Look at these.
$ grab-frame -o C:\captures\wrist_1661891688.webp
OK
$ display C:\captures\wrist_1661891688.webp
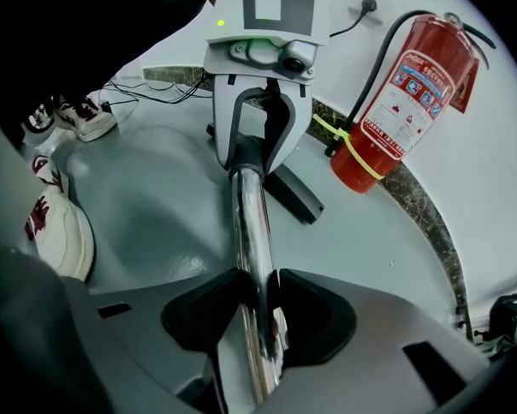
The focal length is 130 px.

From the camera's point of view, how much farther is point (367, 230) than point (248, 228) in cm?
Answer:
13.3
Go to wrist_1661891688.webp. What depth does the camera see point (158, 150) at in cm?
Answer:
20.7
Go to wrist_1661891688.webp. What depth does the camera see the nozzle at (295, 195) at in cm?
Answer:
17.9
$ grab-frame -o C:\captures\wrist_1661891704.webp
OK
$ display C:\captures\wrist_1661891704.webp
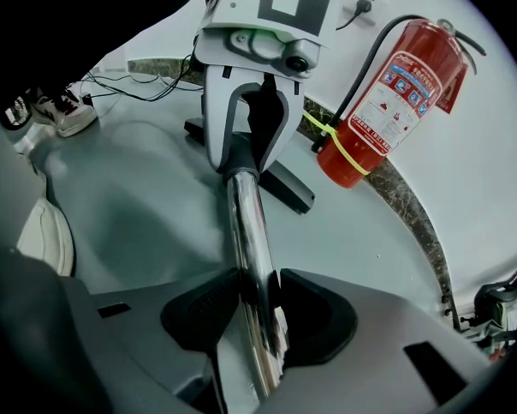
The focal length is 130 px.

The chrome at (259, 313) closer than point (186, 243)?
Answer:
Yes.
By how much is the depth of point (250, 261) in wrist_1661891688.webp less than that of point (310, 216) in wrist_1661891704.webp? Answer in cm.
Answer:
13.3
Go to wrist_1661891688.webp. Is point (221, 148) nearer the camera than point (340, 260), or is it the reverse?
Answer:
point (221, 148)
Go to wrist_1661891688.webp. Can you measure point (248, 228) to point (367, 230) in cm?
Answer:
27.4
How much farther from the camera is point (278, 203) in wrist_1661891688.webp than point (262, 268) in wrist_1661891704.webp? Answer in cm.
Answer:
12.8
